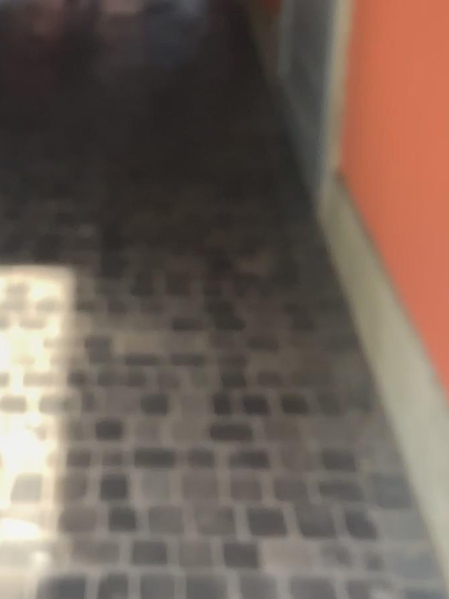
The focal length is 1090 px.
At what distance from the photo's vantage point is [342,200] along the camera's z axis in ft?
10.9

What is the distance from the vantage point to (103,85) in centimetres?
471

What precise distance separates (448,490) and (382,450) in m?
0.32

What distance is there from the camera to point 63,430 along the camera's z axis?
2.48 meters

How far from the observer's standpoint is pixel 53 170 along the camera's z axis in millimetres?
3831

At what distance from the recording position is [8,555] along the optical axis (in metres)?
2.12

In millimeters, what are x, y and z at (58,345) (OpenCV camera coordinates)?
(-424, 116, 2804)

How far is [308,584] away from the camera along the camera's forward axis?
2104 millimetres

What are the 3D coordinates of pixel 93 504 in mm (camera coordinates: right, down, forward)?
(-266, 411, 2261)

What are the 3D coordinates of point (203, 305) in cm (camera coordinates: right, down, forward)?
(-6, 1, 304)

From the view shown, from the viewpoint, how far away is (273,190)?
379cm

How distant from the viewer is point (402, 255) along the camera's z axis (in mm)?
2629

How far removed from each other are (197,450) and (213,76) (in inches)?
110

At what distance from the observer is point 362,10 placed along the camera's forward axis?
3.07 meters
